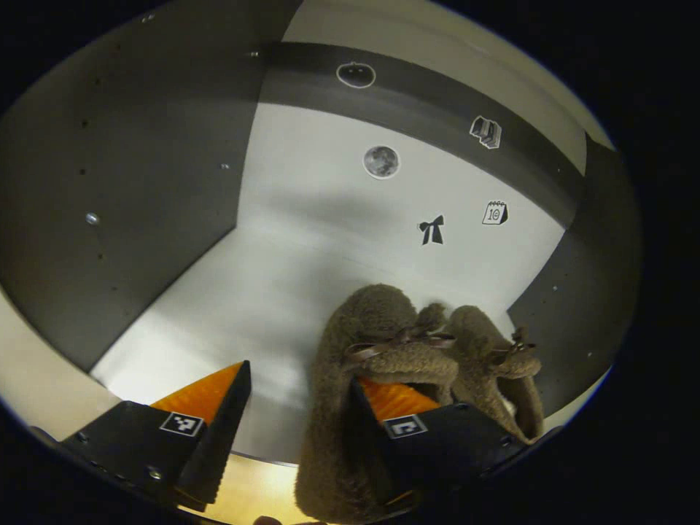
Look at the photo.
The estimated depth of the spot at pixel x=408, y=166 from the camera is 234 mm.
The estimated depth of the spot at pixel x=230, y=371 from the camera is 111 mm.
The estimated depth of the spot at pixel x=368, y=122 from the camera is 200 mm.
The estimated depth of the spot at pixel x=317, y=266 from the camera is 294 mm.
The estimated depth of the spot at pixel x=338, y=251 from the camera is 314 mm.
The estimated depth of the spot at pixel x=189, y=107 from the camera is 102 mm.
